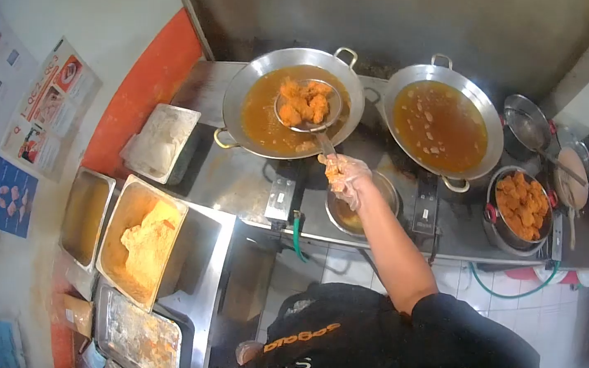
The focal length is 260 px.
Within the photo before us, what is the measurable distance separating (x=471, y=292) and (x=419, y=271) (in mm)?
1475

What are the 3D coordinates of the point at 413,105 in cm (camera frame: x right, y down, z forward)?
(41.7, -27.9, 79.9)

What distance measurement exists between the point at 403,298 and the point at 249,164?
783mm

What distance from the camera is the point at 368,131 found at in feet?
3.383

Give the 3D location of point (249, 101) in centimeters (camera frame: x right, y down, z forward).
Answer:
(-16.9, -29.5, 87.6)

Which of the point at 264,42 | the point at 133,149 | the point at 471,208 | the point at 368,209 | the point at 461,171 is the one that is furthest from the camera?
the point at 264,42

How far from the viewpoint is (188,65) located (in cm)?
121.0

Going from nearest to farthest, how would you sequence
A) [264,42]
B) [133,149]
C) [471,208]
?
1. [471,208]
2. [133,149]
3. [264,42]

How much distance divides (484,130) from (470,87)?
0.586ft

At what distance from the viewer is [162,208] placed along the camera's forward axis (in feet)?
2.531

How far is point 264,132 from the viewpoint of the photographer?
81.9 centimetres

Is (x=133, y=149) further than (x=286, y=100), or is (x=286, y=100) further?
(x=133, y=149)

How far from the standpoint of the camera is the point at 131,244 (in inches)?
25.56

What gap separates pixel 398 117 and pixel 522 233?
657mm

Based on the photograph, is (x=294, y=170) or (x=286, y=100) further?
(x=294, y=170)

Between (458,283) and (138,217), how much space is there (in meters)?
1.797

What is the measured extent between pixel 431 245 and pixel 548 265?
29.31 inches

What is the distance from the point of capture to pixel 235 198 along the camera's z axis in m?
0.994

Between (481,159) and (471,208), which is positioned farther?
(471,208)

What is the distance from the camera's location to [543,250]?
707mm

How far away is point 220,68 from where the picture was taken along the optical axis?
1.182 meters

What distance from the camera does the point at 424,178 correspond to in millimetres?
879

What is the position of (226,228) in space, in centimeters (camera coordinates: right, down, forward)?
(-20.6, 13.4, 74.0)
